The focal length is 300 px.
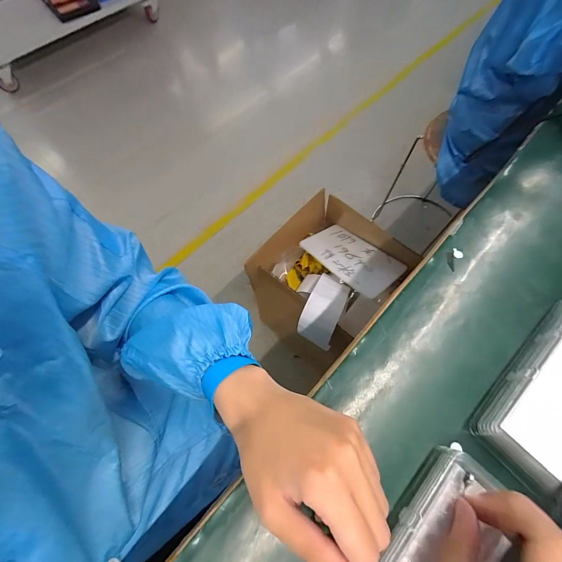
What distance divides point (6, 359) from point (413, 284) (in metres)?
0.347

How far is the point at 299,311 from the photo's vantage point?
67.8 cm

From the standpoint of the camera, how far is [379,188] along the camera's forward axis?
1269 mm

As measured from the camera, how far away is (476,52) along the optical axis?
1.986ft

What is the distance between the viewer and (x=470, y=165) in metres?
0.695

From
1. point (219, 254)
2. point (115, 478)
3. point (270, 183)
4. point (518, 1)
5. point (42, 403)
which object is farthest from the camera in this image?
point (270, 183)

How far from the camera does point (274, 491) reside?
0.182 metres

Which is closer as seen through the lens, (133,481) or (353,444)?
(353,444)

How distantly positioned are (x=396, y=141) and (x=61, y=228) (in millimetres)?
1212

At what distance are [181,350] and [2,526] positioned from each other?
0.562 feet

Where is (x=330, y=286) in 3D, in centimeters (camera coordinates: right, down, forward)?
(12.2, 1.2, 72.2)

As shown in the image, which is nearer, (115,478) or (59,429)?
(59,429)

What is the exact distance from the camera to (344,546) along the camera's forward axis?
16.3cm

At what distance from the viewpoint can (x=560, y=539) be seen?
5.71 inches

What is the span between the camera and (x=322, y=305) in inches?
25.58

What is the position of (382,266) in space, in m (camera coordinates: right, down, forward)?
(0.259, -0.037, 0.748)

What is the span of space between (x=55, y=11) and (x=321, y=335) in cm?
226.5

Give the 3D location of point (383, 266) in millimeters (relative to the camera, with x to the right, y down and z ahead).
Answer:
(261, -38, 748)

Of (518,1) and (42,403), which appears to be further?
(518,1)

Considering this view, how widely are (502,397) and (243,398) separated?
21.2 cm

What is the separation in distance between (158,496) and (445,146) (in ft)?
3.041

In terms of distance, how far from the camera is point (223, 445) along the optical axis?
0.408m

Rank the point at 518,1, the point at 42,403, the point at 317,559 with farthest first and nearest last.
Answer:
1. the point at 518,1
2. the point at 42,403
3. the point at 317,559
